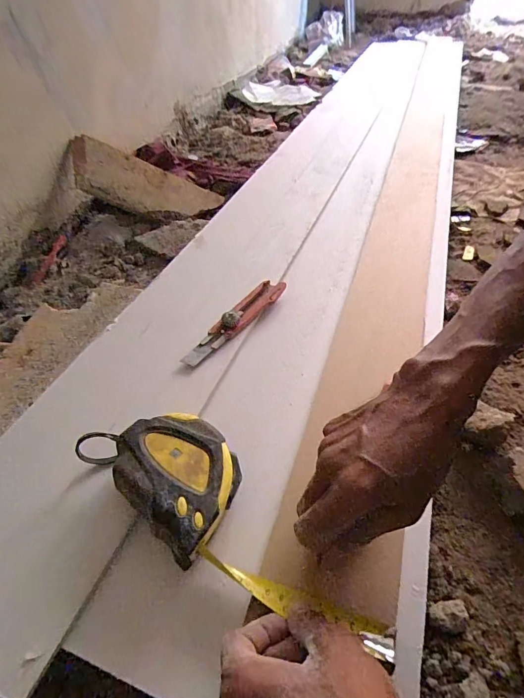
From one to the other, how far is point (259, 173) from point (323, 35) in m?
1.362

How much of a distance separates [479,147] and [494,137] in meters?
0.094

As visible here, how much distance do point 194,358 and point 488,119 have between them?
122.3 centimetres

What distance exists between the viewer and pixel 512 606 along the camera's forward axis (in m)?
0.303

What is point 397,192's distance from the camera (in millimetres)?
757

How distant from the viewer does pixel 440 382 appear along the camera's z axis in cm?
26.2

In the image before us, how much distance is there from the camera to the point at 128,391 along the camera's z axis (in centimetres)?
42.1

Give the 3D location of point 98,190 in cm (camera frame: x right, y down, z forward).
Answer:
(-27.4, -26.6, 65.0)

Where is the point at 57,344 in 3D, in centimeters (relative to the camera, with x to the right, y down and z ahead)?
(-26.1, -0.6, 49.5)

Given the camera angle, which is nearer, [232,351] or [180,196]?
[232,351]

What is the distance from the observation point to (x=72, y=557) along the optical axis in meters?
0.302

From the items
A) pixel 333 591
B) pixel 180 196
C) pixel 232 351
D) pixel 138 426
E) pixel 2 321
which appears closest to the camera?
pixel 333 591

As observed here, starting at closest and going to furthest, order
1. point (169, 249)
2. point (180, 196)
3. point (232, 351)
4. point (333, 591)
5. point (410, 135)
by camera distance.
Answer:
point (333, 591), point (232, 351), point (169, 249), point (180, 196), point (410, 135)

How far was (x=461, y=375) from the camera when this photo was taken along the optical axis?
26.0 cm

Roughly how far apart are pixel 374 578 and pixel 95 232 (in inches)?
26.28

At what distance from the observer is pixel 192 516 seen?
0.281 metres

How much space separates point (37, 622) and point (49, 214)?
0.616m

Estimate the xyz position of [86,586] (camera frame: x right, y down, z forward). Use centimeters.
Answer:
(-13.0, 17.6, 28.7)

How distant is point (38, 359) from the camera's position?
1.564 ft

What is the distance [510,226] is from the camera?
72.6 cm

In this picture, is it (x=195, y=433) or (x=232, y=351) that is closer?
(x=195, y=433)

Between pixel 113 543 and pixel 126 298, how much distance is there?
35.0 centimetres

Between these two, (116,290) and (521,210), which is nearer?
(116,290)
